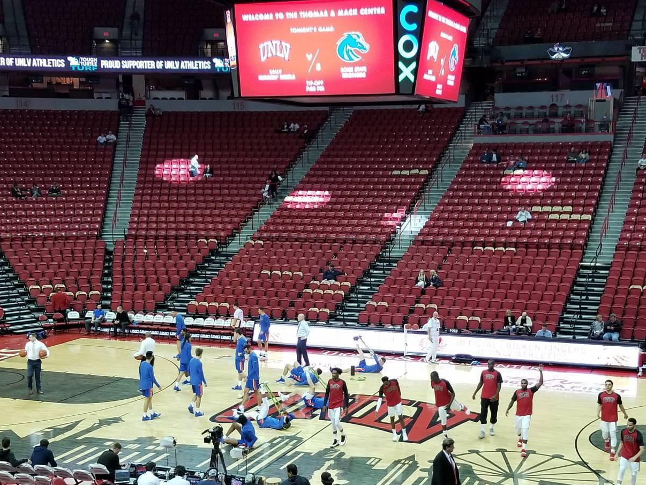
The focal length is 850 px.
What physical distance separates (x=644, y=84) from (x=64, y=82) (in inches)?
1063

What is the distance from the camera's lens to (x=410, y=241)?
30739 mm

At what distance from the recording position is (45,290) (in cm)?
3086

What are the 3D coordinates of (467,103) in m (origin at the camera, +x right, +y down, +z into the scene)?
(6.42, -6.11, 37.79)

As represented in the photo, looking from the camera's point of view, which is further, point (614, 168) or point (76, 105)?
point (76, 105)

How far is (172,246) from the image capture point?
108 ft

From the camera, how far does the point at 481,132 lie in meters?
35.1

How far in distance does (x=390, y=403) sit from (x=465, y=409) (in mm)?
3029

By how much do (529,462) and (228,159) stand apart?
962 inches

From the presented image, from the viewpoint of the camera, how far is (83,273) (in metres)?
31.8

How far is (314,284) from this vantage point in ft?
95.3

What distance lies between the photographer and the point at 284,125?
39.0m

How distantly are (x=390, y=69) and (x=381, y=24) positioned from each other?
2.36ft

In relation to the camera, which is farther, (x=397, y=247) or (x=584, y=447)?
(x=397, y=247)

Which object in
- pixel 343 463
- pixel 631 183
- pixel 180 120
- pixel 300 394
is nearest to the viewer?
pixel 343 463

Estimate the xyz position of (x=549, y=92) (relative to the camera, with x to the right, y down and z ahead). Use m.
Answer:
(9.71, -6.37, 36.51)

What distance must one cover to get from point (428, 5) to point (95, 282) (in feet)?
68.4

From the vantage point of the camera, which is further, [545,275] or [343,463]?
[545,275]

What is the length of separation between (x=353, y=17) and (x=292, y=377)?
419 inches

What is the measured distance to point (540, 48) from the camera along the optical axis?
3417cm

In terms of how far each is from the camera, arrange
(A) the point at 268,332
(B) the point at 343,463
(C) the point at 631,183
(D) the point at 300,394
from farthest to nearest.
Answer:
1. (C) the point at 631,183
2. (A) the point at 268,332
3. (D) the point at 300,394
4. (B) the point at 343,463

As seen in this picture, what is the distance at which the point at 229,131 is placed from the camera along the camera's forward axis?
39237 mm

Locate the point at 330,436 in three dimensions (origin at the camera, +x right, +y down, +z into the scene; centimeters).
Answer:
(17, 410, 1769)
